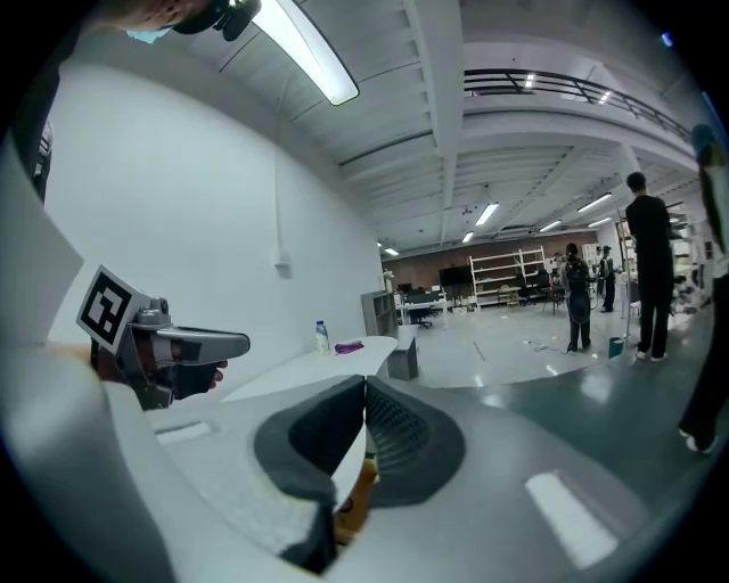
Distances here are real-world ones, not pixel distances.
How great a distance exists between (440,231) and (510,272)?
2774 mm

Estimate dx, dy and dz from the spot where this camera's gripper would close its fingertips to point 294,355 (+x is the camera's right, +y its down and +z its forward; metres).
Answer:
(-0.417, 0.337, 0.836)

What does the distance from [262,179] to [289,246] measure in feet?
1.49

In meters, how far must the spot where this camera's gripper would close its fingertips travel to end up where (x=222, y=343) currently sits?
0.16

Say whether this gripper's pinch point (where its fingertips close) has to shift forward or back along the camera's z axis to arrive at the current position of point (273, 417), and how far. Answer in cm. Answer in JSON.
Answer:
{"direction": "back", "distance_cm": 5.3}

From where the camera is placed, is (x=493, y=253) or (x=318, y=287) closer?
(x=318, y=287)

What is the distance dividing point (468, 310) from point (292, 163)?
629.5 cm

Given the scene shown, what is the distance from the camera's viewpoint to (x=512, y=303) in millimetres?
4444

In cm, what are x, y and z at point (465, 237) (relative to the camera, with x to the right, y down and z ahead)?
(294.8, -157.2, 458.1)

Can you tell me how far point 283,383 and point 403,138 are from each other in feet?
7.56

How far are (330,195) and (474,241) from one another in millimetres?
5050

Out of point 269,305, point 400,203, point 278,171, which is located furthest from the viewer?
point 400,203

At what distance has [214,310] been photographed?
1.892 feet

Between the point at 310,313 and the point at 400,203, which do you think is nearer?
the point at 310,313

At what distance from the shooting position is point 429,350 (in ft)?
10.30

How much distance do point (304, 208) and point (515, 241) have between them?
6132 millimetres

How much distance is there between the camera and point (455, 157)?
156.0cm

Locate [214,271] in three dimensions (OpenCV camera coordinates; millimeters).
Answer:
(-645, -80, 592)

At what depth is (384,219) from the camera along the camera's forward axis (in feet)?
12.16

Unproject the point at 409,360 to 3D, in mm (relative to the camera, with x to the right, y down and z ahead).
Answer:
(545, 880, 2034)

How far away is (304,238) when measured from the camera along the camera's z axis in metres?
1.16

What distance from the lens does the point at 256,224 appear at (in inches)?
31.83

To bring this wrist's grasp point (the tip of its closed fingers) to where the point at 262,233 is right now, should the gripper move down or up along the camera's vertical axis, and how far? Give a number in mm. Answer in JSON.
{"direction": "up", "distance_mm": 363}

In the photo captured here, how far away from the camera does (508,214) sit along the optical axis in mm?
3573

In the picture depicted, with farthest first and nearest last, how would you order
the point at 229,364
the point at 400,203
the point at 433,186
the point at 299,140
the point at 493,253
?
1. the point at 493,253
2. the point at 400,203
3. the point at 433,186
4. the point at 299,140
5. the point at 229,364

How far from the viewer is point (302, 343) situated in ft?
3.35
